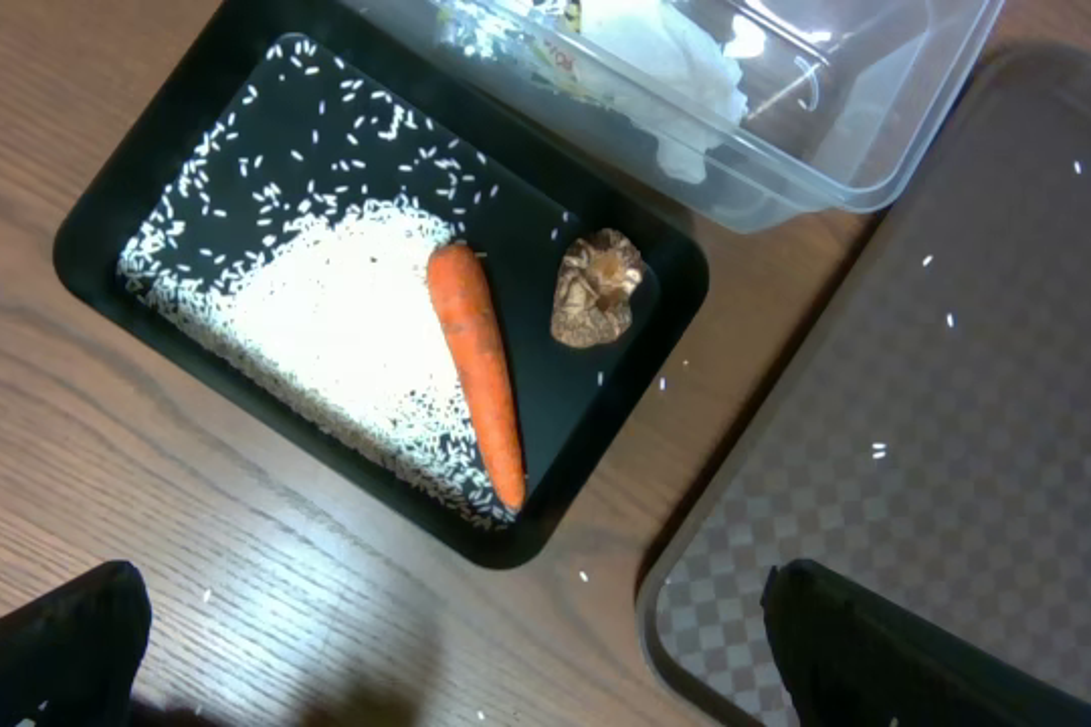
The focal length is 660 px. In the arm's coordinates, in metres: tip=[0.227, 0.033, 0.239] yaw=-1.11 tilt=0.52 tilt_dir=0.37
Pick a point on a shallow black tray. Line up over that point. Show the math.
Shallow black tray: at (574, 410)
Spot straight below the gripper: (432, 458)
Gap right in the image ≈ 0.074 m
Gap up in the image ≈ 0.026 m
Image right, in the arm's axes = (cos(yaw), sin(yaw)) = (cos(-1.11), sin(-1.11)) = (0.445, -0.896)
Image up, in the arm's axes = (-sin(yaw), cos(yaw)) = (0.896, 0.445)
Move = gap right * image right + gap up * image up = 0.074 * (0.445, -0.896) + 0.026 * (0.896, 0.445) = (0.056, -0.055) m
Target = tip + move = (0.227, 0.033) + (0.056, -0.055) = (0.283, -0.022) m
Distance to move = sqrt(0.056^2 + (-0.055)^2) = 0.078 m
Lined up before the move (within 0.02 m)? 0.078 >= 0.02, so no
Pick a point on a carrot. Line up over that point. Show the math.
Carrot: at (453, 275)
Spot straight below the gripper: (432, 458)
Gap right in the image ≈ 0.009 m
Gap up in the image ≈ 0.092 m
Image right, in the arm's axes = (cos(yaw), sin(yaw)) = (cos(-1.11), sin(-1.11)) = (0.445, -0.896)
Image up, in the arm's axes = (-sin(yaw), cos(yaw)) = (0.896, 0.445)
Move = gap right * image right + gap up * image up = 0.009 * (0.445, -0.896) + 0.092 * (0.896, 0.445) = (0.086, 0.033) m
Target = tip + move = (0.227, 0.033) + (0.086, 0.033) = (0.313, 0.066) m
Distance to move = sqrt(0.086^2 + 0.033^2) = 0.092 m
Lined up before the move (within 0.02 m)? 0.092 >= 0.02, so no
